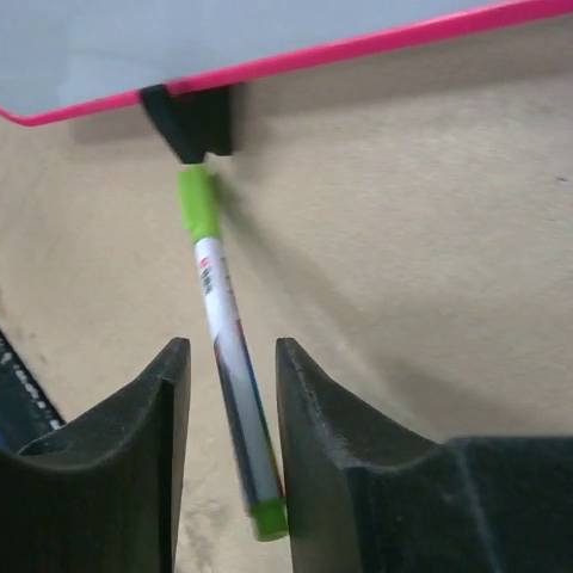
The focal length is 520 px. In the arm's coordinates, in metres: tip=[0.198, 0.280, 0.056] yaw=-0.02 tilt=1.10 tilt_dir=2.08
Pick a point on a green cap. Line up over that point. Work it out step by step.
Green cap: at (269, 510)
Going straight down, the gripper lands at: (235, 348)
Error right in the picture ~ 0.022 m
Error up in the picture ~ -0.039 m
Picture right, in the arm's axes = (cos(yaw), sin(yaw)) = (cos(-0.02), sin(-0.02)) = (1.000, -0.020)
Picture up, in the arm's axes = (-sin(yaw), cos(yaw)) = (0.020, 1.000)
Move = error right * picture right + error up * picture up = 0.022 * (1.000, -0.020) + (-0.039) * (0.020, 1.000) = (0.021, -0.039) m
Goal = tip + move = (0.198, 0.280) + (0.021, -0.039) = (0.219, 0.241) m
Distance to move = sqrt(0.021**2 + (-0.039)**2) = 0.044 m
Lined up to begin with (within 0.02 m)? 0.044 >= 0.02, so no
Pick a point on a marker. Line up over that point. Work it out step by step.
Marker: at (198, 205)
Going straight down, the gripper lands at: (235, 348)
Error right in the picture ~ -0.036 m
Error up in the picture ~ 0.046 m
Picture right, in the arm's axes = (cos(yaw), sin(yaw)) = (cos(-0.02), sin(-0.02)) = (1.000, -0.020)
Picture up, in the arm's axes = (-sin(yaw), cos(yaw)) = (0.020, 1.000)
Move = error right * picture right + error up * picture up = -0.036 * (1.000, -0.020) + 0.046 * (0.020, 1.000) = (-0.035, 0.047) m
Goal = tip + move = (0.198, 0.280) + (-0.035, 0.047) = (0.163, 0.327) m
Distance to move = sqrt((-0.035)**2 + 0.047**2) = 0.059 m
Lined up to begin with (within 0.02 m)? 0.059 >= 0.02, so no
